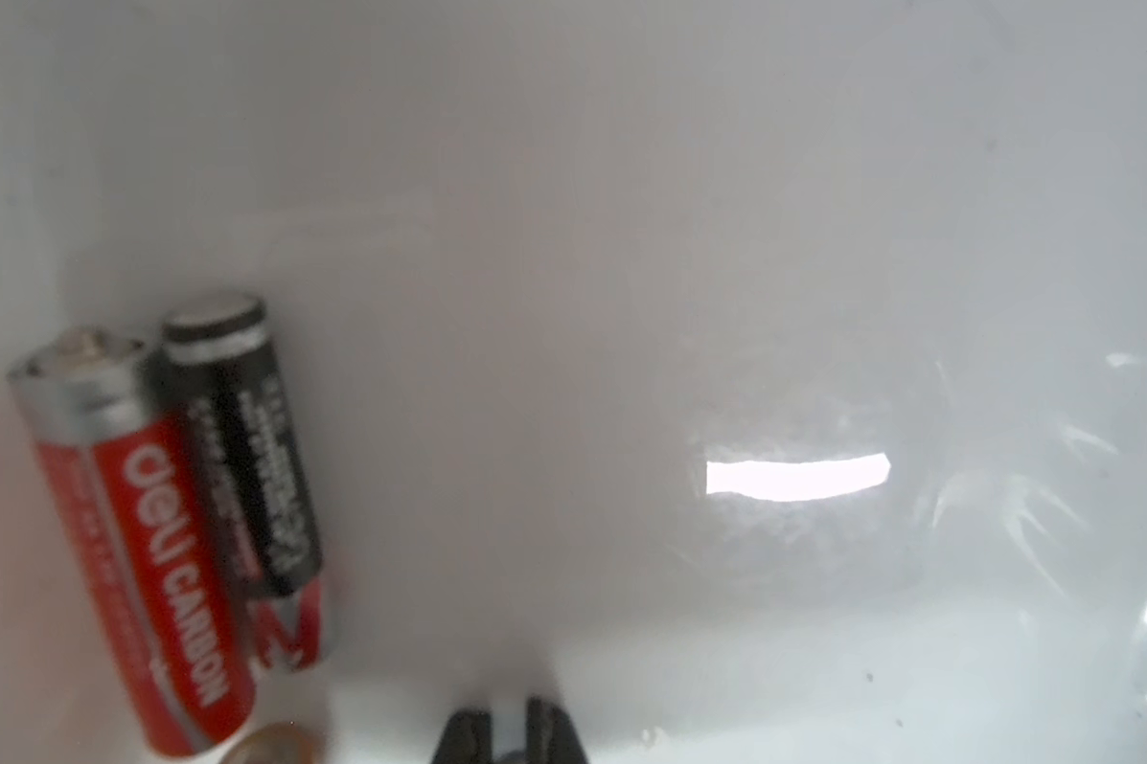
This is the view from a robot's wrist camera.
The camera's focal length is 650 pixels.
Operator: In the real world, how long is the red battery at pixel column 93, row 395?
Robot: 0.050 metres
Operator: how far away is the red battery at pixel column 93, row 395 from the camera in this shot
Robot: 0.064 metres
